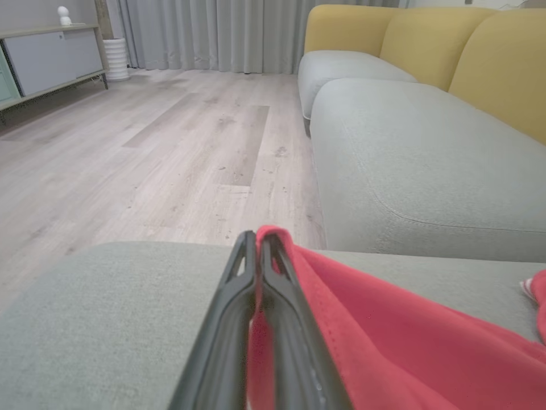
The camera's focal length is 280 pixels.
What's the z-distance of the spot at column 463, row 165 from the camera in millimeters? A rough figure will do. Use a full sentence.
In camera coordinates, the spot at column 463, row 165 has a depth of 576 mm.
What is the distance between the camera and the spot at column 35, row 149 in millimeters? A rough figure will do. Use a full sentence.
From the viewpoint of this photo, the spot at column 35, row 149 is 1390 mm away.
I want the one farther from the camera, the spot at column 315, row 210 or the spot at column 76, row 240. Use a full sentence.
Of the spot at column 315, row 210 and the spot at column 76, row 240, the camera is farther from the spot at column 315, row 210.
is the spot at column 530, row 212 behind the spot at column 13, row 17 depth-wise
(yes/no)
no
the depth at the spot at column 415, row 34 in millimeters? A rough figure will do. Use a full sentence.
The spot at column 415, row 34 sits 1753 mm from the camera.
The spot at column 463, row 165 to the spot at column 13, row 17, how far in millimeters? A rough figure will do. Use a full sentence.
Measured point to point, the spot at column 463, row 165 and the spot at column 13, row 17 are 2800 mm apart.
